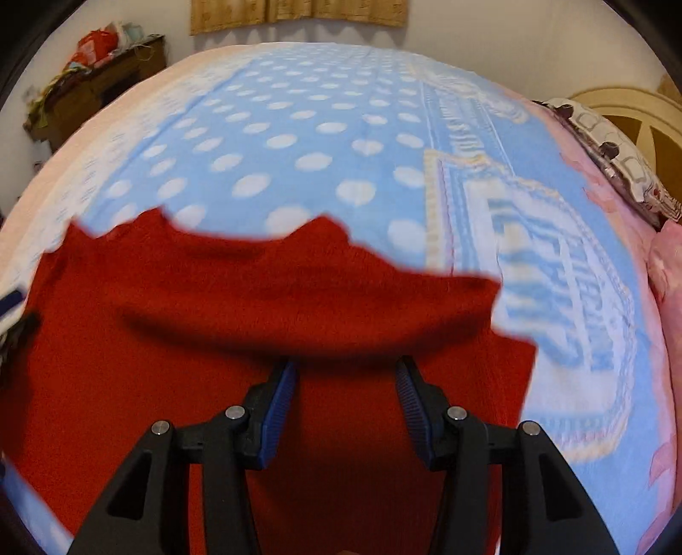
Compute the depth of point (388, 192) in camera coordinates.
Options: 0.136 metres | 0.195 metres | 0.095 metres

0.195 metres

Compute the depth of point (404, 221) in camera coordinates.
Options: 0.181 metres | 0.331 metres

0.181 metres

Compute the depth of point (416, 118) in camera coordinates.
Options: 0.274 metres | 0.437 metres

0.274 metres

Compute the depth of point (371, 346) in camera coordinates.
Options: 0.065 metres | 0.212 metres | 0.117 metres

0.117 metres

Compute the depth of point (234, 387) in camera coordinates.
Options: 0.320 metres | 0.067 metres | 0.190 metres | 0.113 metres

0.113 metres

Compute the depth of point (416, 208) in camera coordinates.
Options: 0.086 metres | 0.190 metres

0.190 metres

